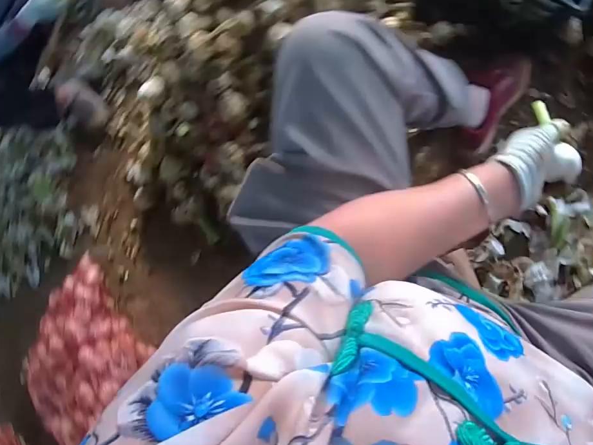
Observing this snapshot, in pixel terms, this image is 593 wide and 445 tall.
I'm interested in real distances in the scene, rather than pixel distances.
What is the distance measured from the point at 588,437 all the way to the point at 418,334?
0.136 meters

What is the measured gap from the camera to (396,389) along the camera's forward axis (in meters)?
0.163

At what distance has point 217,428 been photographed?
0.420 feet

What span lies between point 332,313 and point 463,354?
0.261 feet

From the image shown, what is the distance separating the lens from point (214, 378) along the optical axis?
0.526 ft

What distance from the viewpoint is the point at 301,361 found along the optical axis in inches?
7.23

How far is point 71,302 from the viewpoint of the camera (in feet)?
2.526

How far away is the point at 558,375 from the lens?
8.22 inches

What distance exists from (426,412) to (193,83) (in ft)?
2.111

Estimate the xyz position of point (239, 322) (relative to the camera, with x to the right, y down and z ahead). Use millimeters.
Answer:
(-31, 51, 200)

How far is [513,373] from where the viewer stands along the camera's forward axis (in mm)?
196

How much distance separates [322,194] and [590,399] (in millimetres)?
306

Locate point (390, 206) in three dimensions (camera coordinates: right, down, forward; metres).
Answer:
(0.076, -0.014, 0.316)

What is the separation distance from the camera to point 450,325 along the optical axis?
208mm

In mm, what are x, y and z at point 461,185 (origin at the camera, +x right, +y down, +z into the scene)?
(141, -33, 319)

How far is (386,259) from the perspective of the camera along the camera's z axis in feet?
1.036
